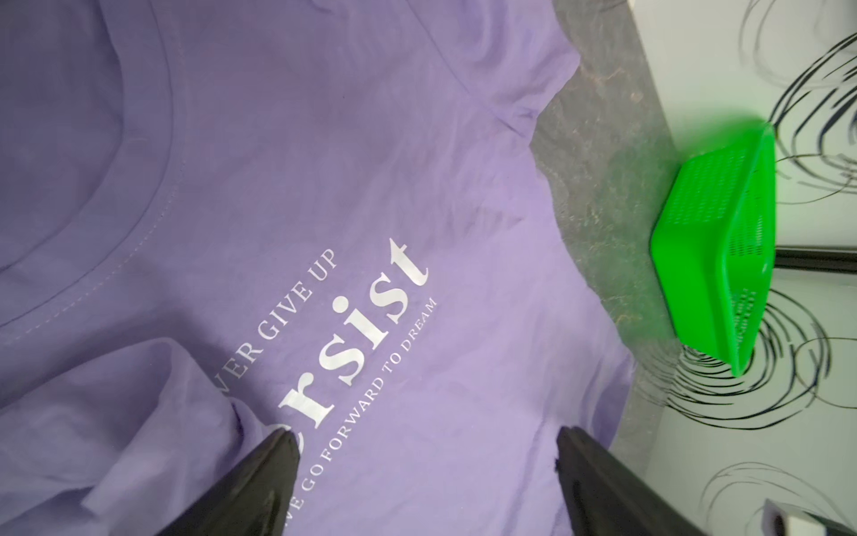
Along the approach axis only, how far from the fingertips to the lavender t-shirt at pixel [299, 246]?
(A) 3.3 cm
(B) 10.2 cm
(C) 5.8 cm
(B) 10.2 cm
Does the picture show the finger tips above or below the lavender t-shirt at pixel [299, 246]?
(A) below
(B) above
(A) below
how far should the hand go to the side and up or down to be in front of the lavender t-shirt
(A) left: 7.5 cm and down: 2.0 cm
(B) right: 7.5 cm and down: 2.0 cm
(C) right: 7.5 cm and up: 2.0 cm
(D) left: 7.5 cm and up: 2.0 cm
(D) left: 7.5 cm and up: 2.0 cm
